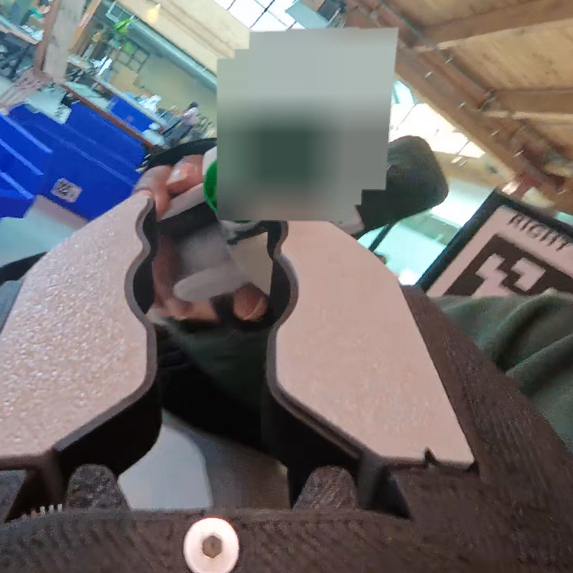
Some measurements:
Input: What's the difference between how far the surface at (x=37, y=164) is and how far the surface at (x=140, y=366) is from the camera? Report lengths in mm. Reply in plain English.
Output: About 375 mm.
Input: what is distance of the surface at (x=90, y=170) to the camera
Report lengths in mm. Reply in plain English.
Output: I'd say 736 mm.
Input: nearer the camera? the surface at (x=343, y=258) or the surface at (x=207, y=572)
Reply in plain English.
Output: The surface at (x=207, y=572) is nearer.
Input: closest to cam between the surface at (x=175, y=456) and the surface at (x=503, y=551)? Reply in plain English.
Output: The surface at (x=503, y=551) is the nearer one.
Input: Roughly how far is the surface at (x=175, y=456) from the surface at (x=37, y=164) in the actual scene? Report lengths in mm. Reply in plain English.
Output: 330 mm
